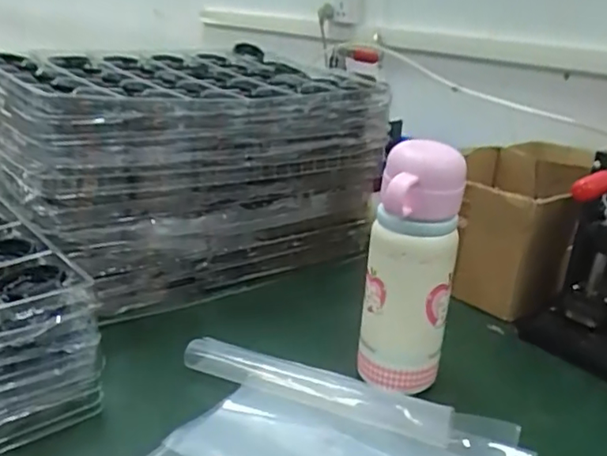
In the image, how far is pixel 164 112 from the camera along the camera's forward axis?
1.991 feet

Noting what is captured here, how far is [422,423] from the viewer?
1.506 ft

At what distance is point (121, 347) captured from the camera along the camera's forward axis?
0.59 m

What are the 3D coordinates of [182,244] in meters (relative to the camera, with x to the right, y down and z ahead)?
(-0.132, 0.018, 0.657)

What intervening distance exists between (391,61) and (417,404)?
0.93 meters

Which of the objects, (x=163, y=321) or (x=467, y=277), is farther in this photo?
(x=467, y=277)

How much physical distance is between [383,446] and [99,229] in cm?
34.3

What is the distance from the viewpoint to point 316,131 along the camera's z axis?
2.392 ft

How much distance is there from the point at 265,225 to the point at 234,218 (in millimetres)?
42

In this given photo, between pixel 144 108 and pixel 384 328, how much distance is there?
32.2 centimetres

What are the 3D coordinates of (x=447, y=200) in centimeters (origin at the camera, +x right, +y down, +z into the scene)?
(11.4, -2.1, 46.3)

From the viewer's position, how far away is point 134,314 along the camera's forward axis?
62.2cm

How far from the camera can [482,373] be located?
0.58 meters

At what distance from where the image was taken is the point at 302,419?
47.6 centimetres

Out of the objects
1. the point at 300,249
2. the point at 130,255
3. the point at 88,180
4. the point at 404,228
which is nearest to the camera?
the point at 404,228

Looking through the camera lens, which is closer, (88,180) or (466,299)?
(88,180)

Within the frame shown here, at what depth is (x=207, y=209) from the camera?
67.3 cm

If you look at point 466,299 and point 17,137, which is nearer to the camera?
point 17,137

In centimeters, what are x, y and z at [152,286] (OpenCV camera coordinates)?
(-16.1, 6.2, 64.4)

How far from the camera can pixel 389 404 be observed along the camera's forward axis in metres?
0.48

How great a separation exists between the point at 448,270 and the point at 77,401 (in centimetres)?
30.6

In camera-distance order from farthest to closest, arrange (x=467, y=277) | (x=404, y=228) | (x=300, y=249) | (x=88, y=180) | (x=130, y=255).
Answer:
(x=300, y=249), (x=467, y=277), (x=130, y=255), (x=88, y=180), (x=404, y=228)

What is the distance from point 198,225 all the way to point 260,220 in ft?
0.27
